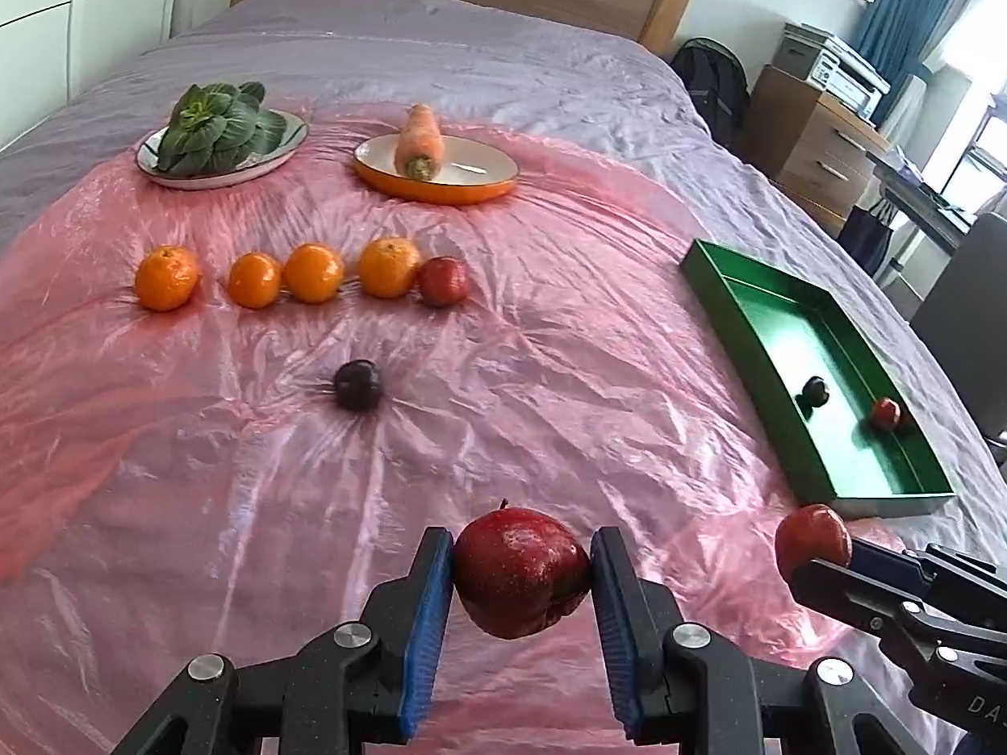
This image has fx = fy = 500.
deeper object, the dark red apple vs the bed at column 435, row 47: the bed
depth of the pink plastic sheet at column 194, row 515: 18.2 centimeters
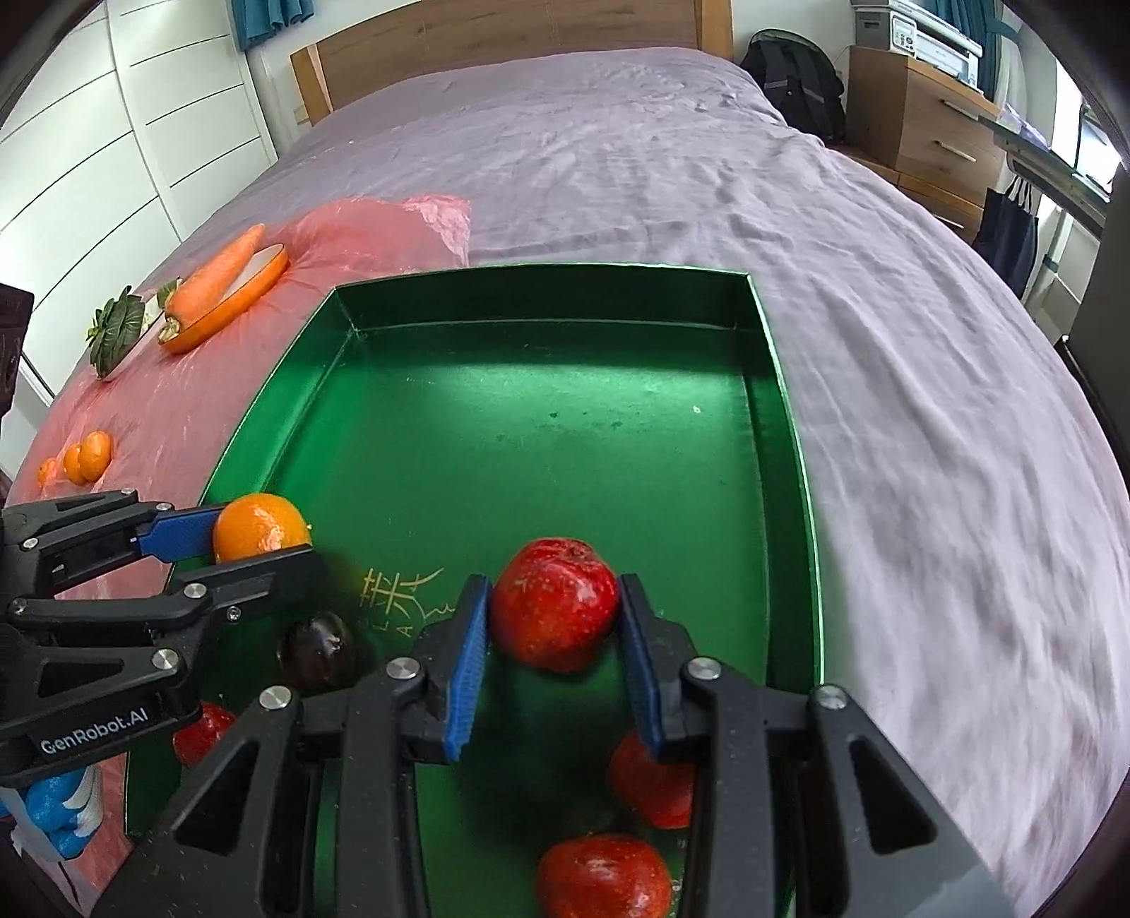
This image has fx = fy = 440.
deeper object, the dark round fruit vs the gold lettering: the gold lettering
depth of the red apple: 10.0 centimeters
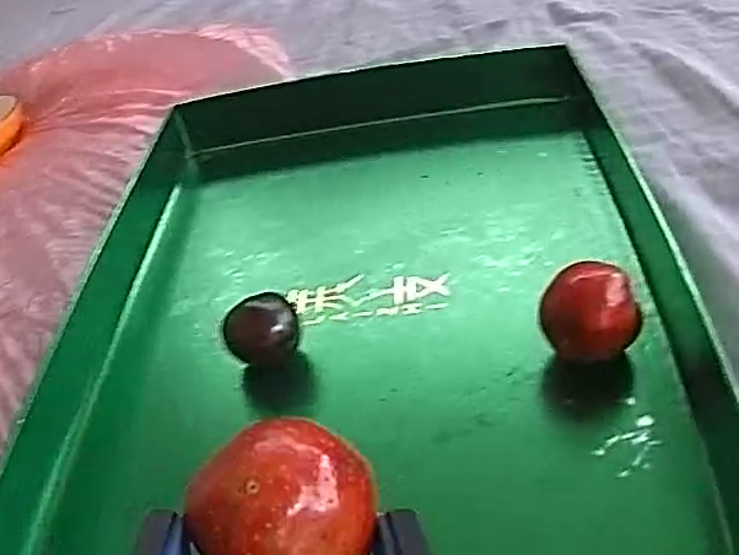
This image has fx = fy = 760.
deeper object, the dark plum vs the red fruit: the dark plum
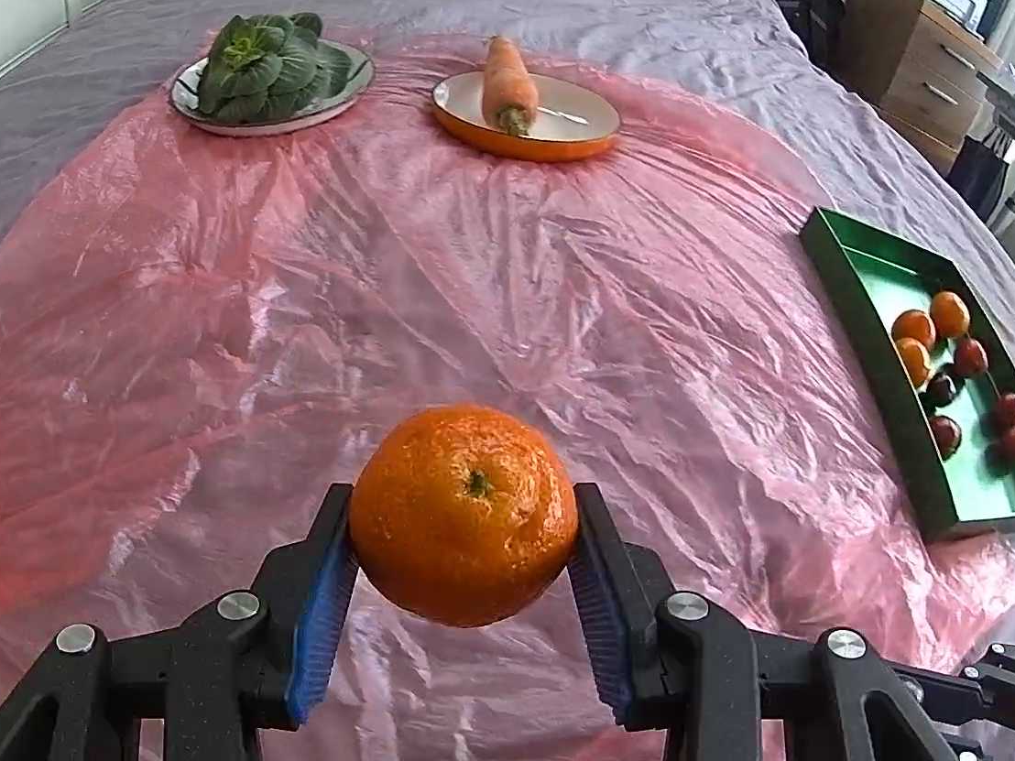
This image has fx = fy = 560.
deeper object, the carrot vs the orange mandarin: the carrot
